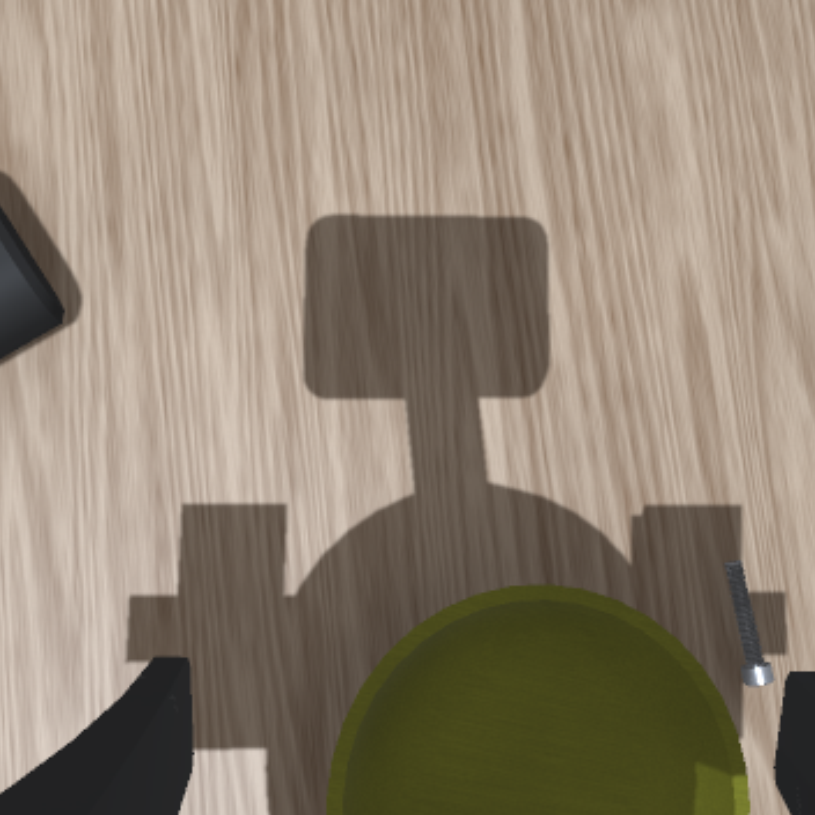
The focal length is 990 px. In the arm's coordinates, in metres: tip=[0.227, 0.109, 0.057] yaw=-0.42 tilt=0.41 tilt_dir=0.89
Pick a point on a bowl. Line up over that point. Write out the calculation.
Bowl: at (538, 725)
Where the gripper would land: (413, 654)
Offset right in the picture ~ 0.027 m
Offset up in the picture ~ -0.015 m
Picture right, in the arm's axes = (cos(yaw), sin(yaw)) = (cos(-0.42), sin(-0.42)) = (0.913, -0.408)
Picture up, in the arm's axes = (-sin(yaw), cos(yaw)) = (0.408, 0.913)
Move = offset right * picture right + offset up * picture up = 0.027 * (0.913, -0.408) + (-0.015) * (0.408, 0.913) = (0.019, -0.025) m
New position = tip + move = (0.227, 0.109) + (0.019, -0.025) = (0.246, 0.084) m
Distance to move = sqrt(0.019**2 + (-0.025)**2) = 0.031 m
Lined up to begin with (within 0.02 m)? 0.031 >= 0.02, so no
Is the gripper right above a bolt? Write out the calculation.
Bolt: at (749, 628)
Where the gripper would land: (413, 654)
Offset right in the picture ~ 0.072 m
Offset up in the picture ~ 0.005 m
Picture right, in the arm's axes = (cos(yaw), sin(yaw)) = (cos(-0.42), sin(-0.42)) = (0.913, -0.408)
Picture up, in the arm's axes = (-sin(yaw), cos(yaw)) = (0.408, 0.913)
Move = offset right * picture right + offset up * picture up = 0.072 * (0.913, -0.408) + 0.005 * (0.408, 0.913) = (0.068, -0.025) m
New position = tip + move = (0.227, 0.109) + (0.068, -0.025) = (0.295, 0.084) m
Distance to move = sqrt(0.068**2 + (-0.025)**2) = 0.072 m
Lined up (within 0.02 m)? 0.072 >= 0.02, so no
